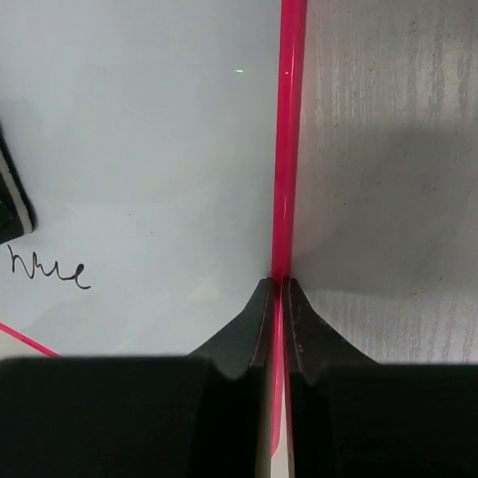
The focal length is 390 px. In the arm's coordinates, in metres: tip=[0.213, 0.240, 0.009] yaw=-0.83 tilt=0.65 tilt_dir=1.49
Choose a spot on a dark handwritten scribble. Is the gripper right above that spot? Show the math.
Dark handwritten scribble: at (37, 264)
Where the gripper would land: (284, 284)
Gap right in the picture ≈ -0.169 m
Gap up in the picture ≈ -0.030 m, ignoring height (the point only appears above the landing spot because of the viewpoint)
Picture right, in the arm's axes = (cos(yaw), sin(yaw)) = (cos(-0.83), sin(-0.83)) = (0.675, -0.738)
Picture up, in the arm's axes = (-sin(yaw), cos(yaw)) = (0.738, 0.675)
Move = gap right × picture right + gap up × picture up = -0.169 × (0.675, -0.738) + (-0.030) × (0.738, 0.675) = (-0.136, 0.104) m
Goal = tip + move = (0.213, 0.240) + (-0.136, 0.104) = (0.077, 0.344) m
Distance to move = √((-0.136)² + 0.104²) = 0.171 m
Lined up (within 0.02 m)? 0.171 ≥ 0.02, so no
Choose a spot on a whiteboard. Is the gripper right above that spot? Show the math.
Whiteboard: at (132, 105)
Where the gripper would land: (284, 284)
Gap right in the picture ≈ -0.069 m
Gap up in the picture ≈ 0.064 m
Picture right, in the arm's axes = (cos(yaw), sin(yaw)) = (cos(-0.83), sin(-0.83)) = (0.675, -0.738)
Picture up, in the arm's axes = (-sin(yaw), cos(yaw)) = (0.738, 0.675)
Move = gap right × picture right + gap up × picture up = -0.069 × (0.675, -0.738) + 0.064 × (0.738, 0.675) = (0.001, 0.094) m
Goal = tip + move = (0.213, 0.240) + (0.001, 0.094) = (0.214, 0.334) m
Distance to move = √(0.001² + 0.094²) = 0.094 m
Lined up (within 0.02 m)? 0.094 ≥ 0.02, so no
